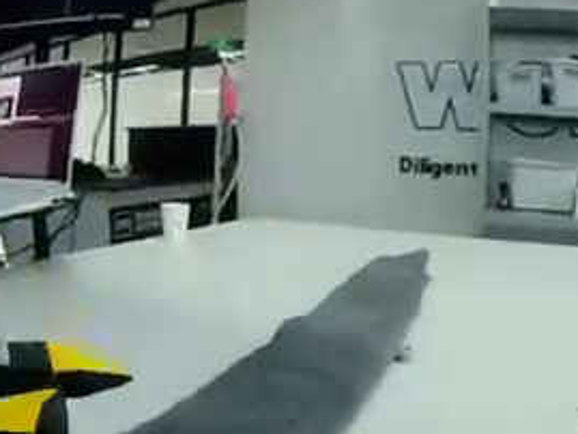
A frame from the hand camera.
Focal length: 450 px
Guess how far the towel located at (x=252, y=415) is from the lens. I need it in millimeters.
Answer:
316 millimeters
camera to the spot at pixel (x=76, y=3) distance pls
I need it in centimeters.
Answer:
68.4 centimeters
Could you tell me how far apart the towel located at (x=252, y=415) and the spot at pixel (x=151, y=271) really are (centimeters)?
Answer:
52.3 centimeters
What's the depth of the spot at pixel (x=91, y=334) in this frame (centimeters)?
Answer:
49.2 centimeters
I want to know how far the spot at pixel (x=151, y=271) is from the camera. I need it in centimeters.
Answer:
78.8 centimeters
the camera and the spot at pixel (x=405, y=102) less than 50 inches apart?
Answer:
No
